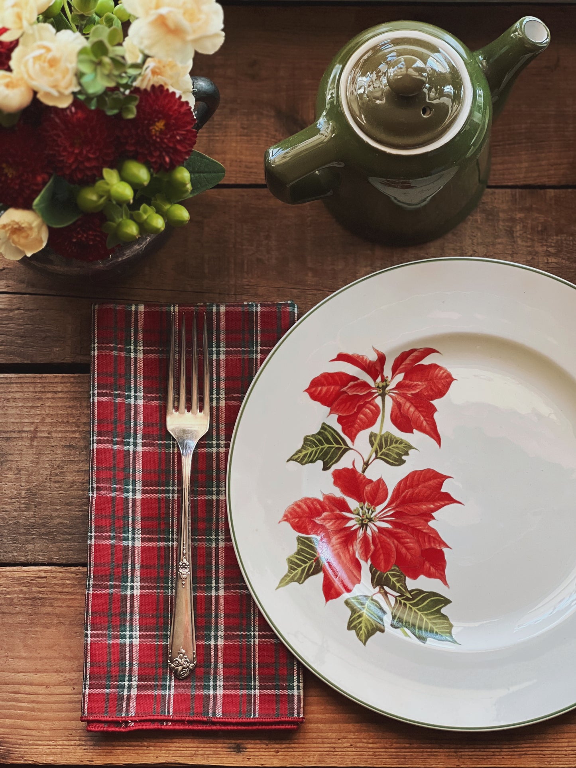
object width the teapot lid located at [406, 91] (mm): 64
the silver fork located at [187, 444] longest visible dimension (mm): 193
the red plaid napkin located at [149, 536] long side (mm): 231
